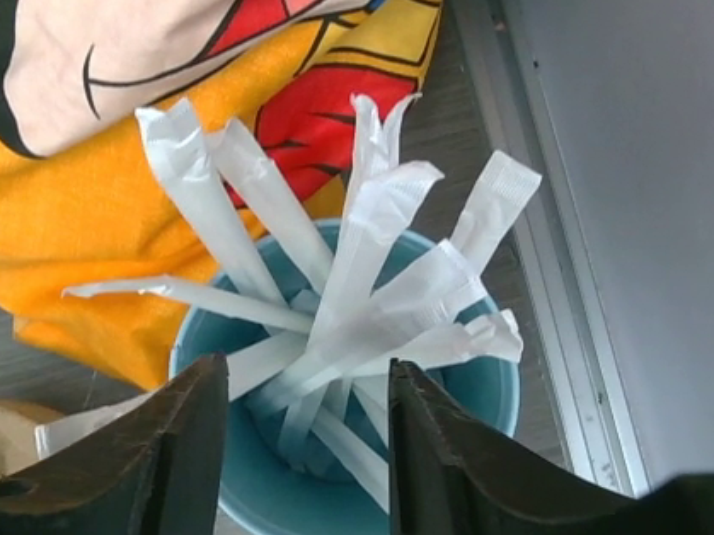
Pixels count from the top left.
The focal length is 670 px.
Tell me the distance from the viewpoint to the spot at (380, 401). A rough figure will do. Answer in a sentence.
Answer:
I'd say 25cm.
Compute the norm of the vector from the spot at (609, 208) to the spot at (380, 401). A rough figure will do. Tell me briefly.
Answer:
Just about 20cm.
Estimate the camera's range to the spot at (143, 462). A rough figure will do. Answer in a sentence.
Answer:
It's 8cm away.
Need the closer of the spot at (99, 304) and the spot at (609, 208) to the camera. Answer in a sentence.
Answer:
It looks like the spot at (99, 304) is nearer.
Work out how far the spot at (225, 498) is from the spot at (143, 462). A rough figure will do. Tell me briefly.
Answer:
~12cm
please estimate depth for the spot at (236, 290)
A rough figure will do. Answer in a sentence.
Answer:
It's roughly 22cm from the lens.
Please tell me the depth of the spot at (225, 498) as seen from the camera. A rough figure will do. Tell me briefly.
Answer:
Looks like 20cm.
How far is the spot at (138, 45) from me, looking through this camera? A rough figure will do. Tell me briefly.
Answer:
Somewhere near 20cm.
